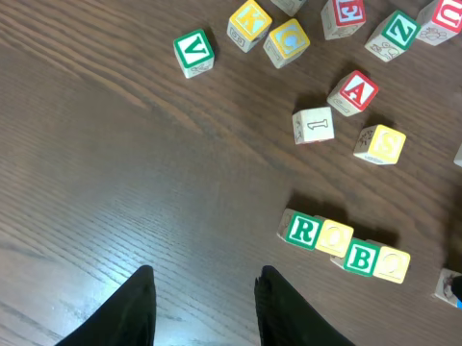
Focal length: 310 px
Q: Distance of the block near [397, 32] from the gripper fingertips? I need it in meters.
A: Approximately 0.318 meters
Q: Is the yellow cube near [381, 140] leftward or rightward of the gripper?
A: Right
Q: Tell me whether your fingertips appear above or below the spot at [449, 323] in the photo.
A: Above
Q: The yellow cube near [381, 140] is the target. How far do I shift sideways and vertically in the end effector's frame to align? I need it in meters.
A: Right: 0.168 meters and down: 0.029 meters
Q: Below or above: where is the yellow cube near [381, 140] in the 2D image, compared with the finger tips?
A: Above
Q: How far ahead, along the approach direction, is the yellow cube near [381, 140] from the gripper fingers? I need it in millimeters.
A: Approximately 206 millimeters
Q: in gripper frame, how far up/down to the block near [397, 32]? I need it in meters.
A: Up: 0.063 meters
